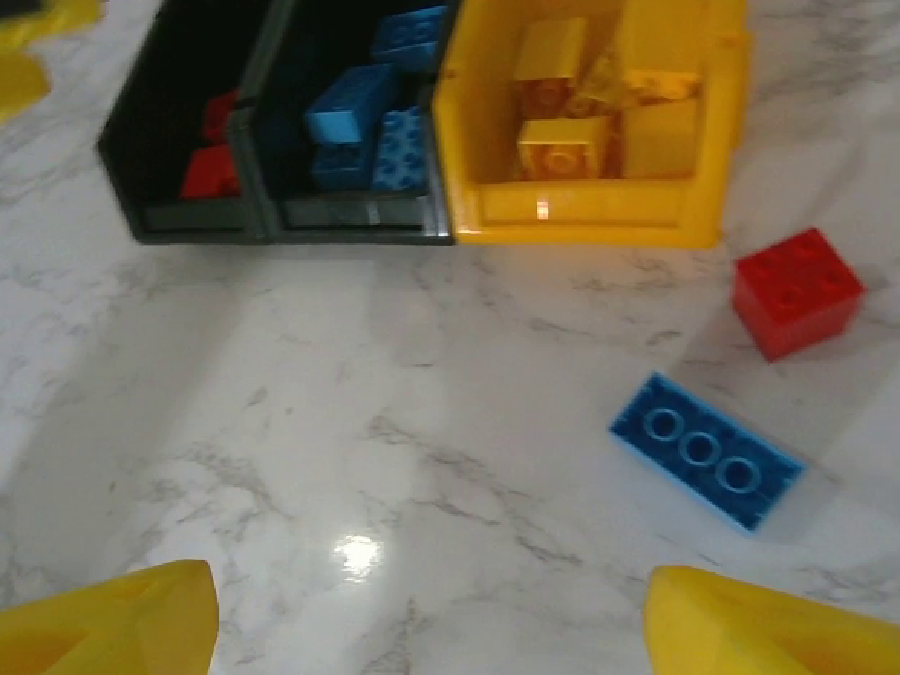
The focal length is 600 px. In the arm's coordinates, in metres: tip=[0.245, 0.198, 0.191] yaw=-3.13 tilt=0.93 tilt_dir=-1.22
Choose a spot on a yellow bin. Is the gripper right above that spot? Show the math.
Yellow bin: pixel (496, 205)
Spot straight below the gripper: (610, 622)
Error right in the image ≈ -0.024 m
Error up in the image ≈ 0.179 m
Image right, in the arm's axes = (cos(yaw), sin(yaw)) = (cos(-3.13), sin(-3.13)) = (-1.000, -0.012)
Image up, in the arm's axes = (-sin(yaw), cos(yaw)) = (0.012, -1.000)
Move = error right × image right + error up × image up = -0.024 × (-1.000, -0.012) + 0.179 × (0.012, -1.000) = (0.026, -0.179) m
Target = tip + move = (0.245, 0.198) + (0.026, -0.179) = (0.271, 0.019) m
Distance to move = √(0.026² + (-0.179)²) = 0.181 m
Lined up (within 0.02 m)? 0.181 ≥ 0.02, so no
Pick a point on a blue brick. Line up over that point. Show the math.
Blue brick: pixel (691, 441)
Spot straight below the gripper: (610, 622)
Error right in the image ≈ 0.041 m
Error up in the image ≈ 0.065 m
Image right, in the arm's axes = (cos(yaw), sin(yaw)) = (cos(-3.13), sin(-3.13)) = (-1.000, -0.012)
Image up, in the arm's axes = (-sin(yaw), cos(yaw)) = (0.012, -1.000)
Move = error right × image right + error up × image up = 0.041 × (-1.000, -0.012) + 0.065 × (0.012, -1.000) = (-0.040, -0.065) m
Target = tip + move = (0.245, 0.198) + (-0.040, -0.065) = (0.205, 0.133) m
Distance to move = √((-0.040)² + (-0.065)²) = 0.076 m
Already lined up (within 0.02 m)? 0.076 ≥ 0.02, so no
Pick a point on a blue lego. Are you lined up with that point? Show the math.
Blue lego: pixel (407, 37)
Spot straight below the gripper: (610, 622)
Error right in the image ≈ -0.078 m
Error up in the image ≈ 0.334 m
Image right, in the arm's axes = (cos(yaw), sin(yaw)) = (cos(-3.13), sin(-3.13)) = (-1.000, -0.012)
Image up, in the arm's axes = (-sin(yaw), cos(yaw)) = (0.012, -1.000)
Move = error right × image right + error up × image up = -0.078 × (-1.000, -0.012) + 0.334 × (0.012, -1.000) = (0.082, -0.333) m
Target = tip + move = (0.245, 0.198) + (0.082, -0.333) = (0.327, -0.135) m
Distance to move = √(0.082² + (-0.333)²) = 0.343 m
Lined up (within 0.02 m)? 0.343 ≥ 0.02, so no
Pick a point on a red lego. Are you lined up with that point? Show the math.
Red lego: pixel (796, 296)
Spot straight below the gripper: (610, 622)
Error right in the image ≈ 0.084 m
Error up in the image ≈ 0.107 m
Image right, in the arm's axes = (cos(yaw), sin(yaw)) = (cos(-3.13), sin(-3.13)) = (-1.000, -0.012)
Image up, in the arm's axes = (-sin(yaw), cos(yaw)) = (0.012, -1.000)
Move = error right × image right + error up × image up = 0.084 × (-1.000, -0.012) + 0.107 × (0.012, -1.000) = (-0.083, -0.108) m
Target = tip + move = (0.245, 0.198) + (-0.083, -0.108) = (0.162, 0.090) m
Distance to move = √((-0.083)² + (-0.108)²) = 0.136 m
Lined up (within 0.02 m)? 0.136 ≥ 0.02, so no
